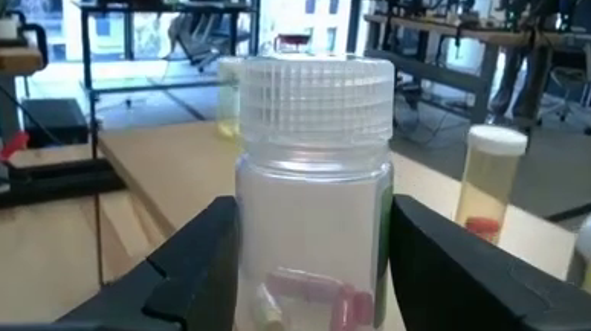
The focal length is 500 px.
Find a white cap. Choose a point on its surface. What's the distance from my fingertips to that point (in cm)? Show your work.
Where the fingertips would meet: at (326, 221), depth ≈ 10.9 cm
White cap: at (316, 98), depth ≈ 9.1 cm
Ahead = object depth - fingertip depth = 9.1 - 10.9 = -1.8 cm
Right of the fingertips ≈ -0.4 cm
Down from the fingertips ≈ -2.6 cm
Distance = √(ahead² + right² + down²) = √((-1.8)² + (-0.4)² + (-2.6)²) = 3.2 cm
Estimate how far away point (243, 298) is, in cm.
10.4
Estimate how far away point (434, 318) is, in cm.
8.4
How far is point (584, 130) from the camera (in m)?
3.952
